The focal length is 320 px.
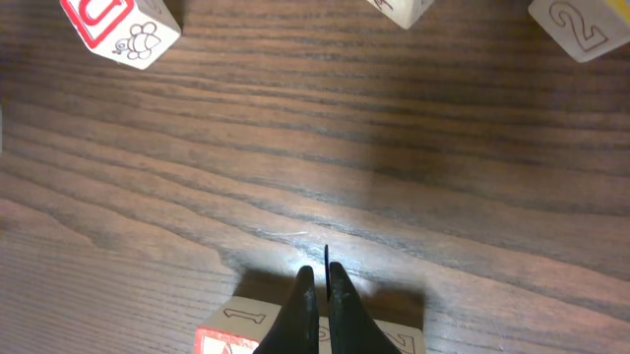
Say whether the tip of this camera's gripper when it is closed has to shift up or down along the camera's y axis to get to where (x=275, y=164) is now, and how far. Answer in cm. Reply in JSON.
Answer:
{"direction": "up", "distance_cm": 4.0}

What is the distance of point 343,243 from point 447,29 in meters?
0.100

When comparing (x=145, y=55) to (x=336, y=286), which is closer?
(x=336, y=286)

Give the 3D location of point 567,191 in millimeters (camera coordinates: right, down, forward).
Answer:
(99, 6, 122)

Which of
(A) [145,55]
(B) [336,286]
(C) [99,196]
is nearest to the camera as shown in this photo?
(B) [336,286]

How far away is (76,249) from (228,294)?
98 millimetres

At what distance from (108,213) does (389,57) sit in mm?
166

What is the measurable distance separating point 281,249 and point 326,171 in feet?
0.141

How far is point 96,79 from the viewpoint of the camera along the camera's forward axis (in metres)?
0.171

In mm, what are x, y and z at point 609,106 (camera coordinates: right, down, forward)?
(110, -26, 117)

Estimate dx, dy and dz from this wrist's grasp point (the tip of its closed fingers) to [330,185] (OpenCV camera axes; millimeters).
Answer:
(8, -30, 49)

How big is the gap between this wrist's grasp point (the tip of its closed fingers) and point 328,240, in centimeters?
5.2

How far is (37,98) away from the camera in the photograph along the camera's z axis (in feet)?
0.597

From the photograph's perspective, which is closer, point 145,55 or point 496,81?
point 496,81

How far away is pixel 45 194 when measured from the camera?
0.185 m

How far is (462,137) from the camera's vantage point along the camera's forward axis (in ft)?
0.426

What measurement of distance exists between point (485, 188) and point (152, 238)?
0.533 feet

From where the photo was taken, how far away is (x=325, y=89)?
0.466 feet

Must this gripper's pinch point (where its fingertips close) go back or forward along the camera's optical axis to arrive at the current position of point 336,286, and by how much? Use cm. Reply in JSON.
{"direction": "back", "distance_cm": 1.8}

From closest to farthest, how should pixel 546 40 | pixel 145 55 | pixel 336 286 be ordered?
pixel 336 286 < pixel 546 40 < pixel 145 55

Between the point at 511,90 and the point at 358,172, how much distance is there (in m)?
0.068

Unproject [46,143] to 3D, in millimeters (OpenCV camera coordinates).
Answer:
(-153, -19, 182)

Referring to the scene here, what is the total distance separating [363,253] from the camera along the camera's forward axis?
0.466 feet

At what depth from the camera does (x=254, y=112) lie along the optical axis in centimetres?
15.1

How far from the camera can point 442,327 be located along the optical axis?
0.446 ft

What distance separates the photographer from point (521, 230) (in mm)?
127
